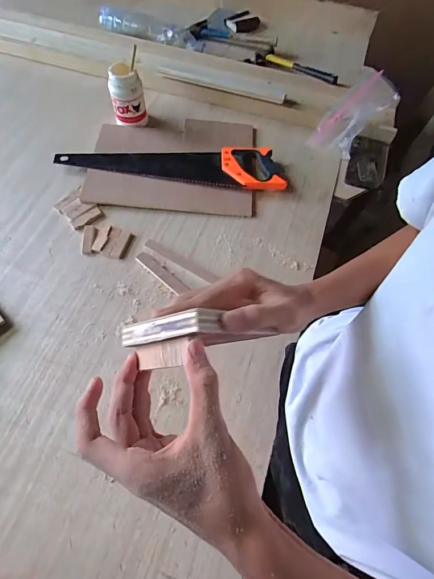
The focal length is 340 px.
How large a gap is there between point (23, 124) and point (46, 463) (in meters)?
0.794

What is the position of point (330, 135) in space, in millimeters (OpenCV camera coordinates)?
(280, -381, 848)

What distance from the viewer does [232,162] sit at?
0.788m

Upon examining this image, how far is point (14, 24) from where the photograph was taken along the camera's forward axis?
1.021 m

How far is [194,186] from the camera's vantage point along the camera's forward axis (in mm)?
772

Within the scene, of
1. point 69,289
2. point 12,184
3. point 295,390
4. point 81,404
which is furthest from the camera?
point 12,184

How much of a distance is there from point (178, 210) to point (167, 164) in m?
0.129

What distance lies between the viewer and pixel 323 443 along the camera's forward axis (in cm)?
41.1

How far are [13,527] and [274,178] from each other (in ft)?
2.518

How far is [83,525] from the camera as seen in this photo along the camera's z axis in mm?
492

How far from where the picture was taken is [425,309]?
0.277 meters

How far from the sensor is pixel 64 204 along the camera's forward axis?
2.426 feet

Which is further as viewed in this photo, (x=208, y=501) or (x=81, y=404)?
(x=81, y=404)

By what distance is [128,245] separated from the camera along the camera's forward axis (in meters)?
0.713

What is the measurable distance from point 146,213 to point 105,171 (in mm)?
145

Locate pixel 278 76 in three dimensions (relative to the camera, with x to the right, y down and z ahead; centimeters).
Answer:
(16.9, -58.3, 93.4)

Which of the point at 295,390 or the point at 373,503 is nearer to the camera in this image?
the point at 373,503

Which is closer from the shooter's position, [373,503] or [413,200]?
[373,503]

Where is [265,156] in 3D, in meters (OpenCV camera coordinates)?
(0.113, -0.312, 0.801)

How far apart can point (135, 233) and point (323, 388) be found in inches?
19.20

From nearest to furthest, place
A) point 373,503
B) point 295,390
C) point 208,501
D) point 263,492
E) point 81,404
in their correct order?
1. point 208,501
2. point 81,404
3. point 373,503
4. point 295,390
5. point 263,492

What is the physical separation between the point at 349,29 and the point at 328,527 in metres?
1.238

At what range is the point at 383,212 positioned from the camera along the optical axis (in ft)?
5.056
